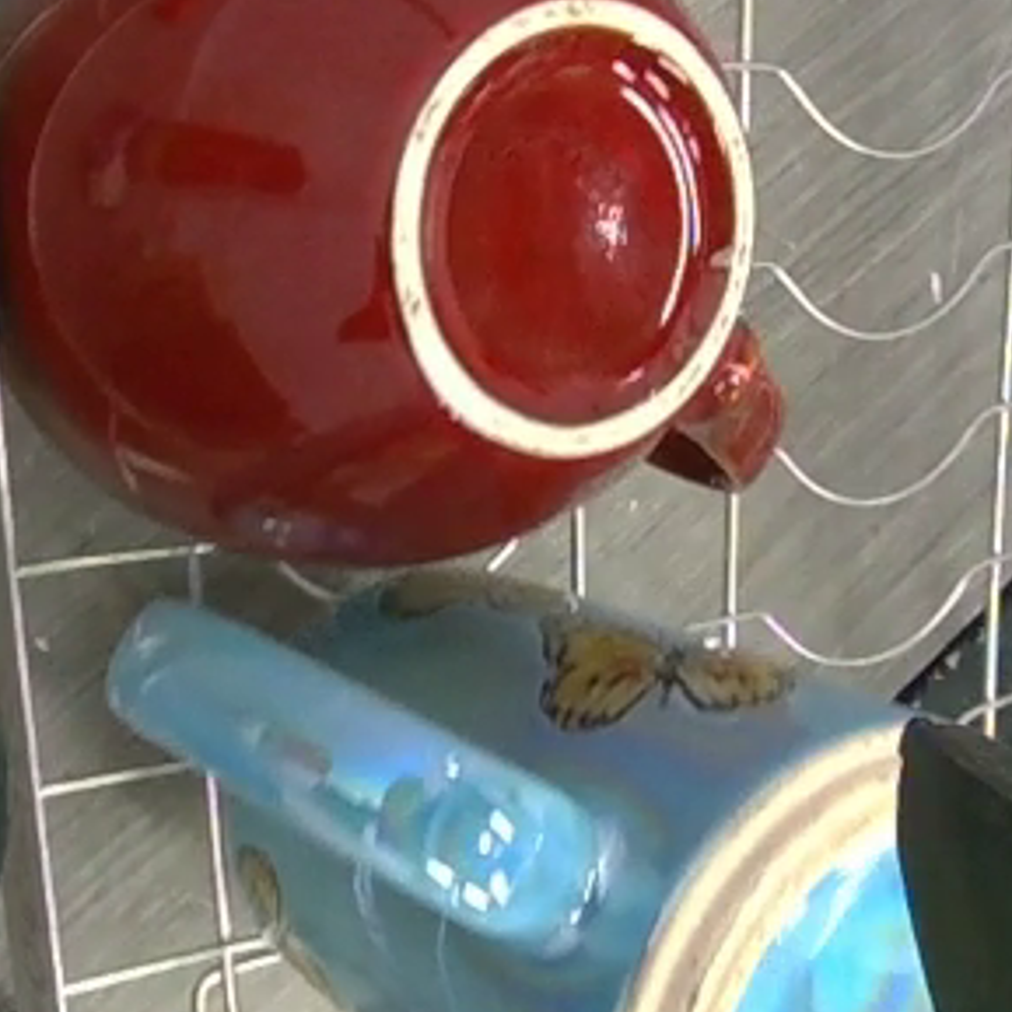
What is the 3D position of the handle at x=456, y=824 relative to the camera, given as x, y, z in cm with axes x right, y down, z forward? (-0.2, 3.1, 17.9)
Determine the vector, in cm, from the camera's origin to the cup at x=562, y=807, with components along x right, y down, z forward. (1.1, 3.0, 18.4)
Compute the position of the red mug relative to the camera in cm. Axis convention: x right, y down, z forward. (-1.2, -4.7, 17.4)
